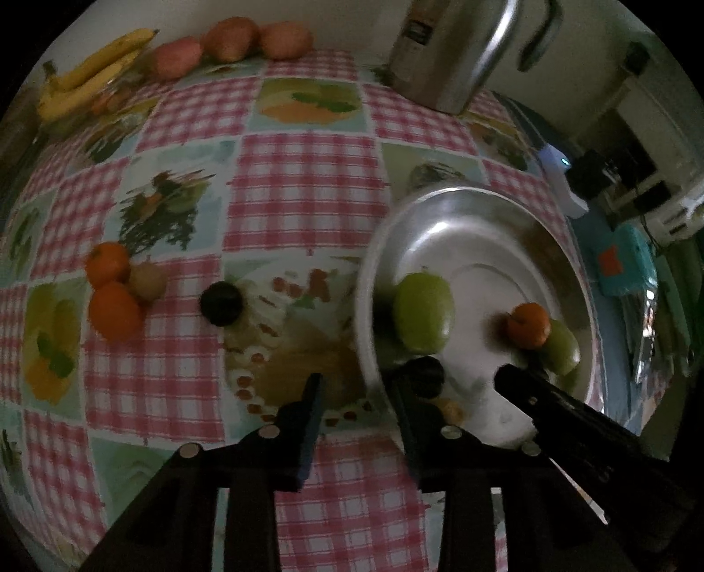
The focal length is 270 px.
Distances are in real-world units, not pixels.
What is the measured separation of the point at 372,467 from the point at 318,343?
88 millimetres

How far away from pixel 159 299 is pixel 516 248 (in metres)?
0.298

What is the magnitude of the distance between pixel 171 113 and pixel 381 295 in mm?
302

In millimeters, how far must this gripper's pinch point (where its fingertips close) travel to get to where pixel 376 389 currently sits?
12

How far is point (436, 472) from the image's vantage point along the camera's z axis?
2.51 inches

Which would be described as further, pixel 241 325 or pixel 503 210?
pixel 503 210

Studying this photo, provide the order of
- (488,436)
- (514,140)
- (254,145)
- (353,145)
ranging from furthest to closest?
(514,140)
(353,145)
(254,145)
(488,436)

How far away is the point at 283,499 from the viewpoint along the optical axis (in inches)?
5.32

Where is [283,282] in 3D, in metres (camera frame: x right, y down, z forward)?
(-0.048, -0.018, 0.171)

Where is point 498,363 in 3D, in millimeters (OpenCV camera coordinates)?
(112, 43, 190)

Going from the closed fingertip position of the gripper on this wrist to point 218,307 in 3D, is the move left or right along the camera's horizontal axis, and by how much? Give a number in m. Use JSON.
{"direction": "left", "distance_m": 0.079}

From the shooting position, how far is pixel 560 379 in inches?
7.60

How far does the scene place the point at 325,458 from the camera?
14.9 cm

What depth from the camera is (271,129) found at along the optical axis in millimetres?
201

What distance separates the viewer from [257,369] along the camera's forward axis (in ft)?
0.509

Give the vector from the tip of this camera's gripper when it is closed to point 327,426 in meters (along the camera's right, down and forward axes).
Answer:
(-0.018, 0.037, 0.025)

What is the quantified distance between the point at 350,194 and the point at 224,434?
19.2 cm

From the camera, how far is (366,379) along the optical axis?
13.4 centimetres

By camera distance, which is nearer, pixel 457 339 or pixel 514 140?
pixel 457 339

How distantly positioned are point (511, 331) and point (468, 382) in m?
0.052

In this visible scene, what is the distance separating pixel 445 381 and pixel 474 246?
11.6 cm

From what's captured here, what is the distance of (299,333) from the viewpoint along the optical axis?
16.6 centimetres

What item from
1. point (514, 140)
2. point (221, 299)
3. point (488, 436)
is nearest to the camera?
point (221, 299)

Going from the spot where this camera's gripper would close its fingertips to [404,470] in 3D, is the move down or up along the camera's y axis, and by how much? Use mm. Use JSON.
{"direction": "down", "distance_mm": 72}

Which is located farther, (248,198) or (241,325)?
(248,198)

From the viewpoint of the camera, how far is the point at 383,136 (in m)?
0.225

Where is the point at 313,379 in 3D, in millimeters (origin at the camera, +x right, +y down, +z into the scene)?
(-19, 31, 116)
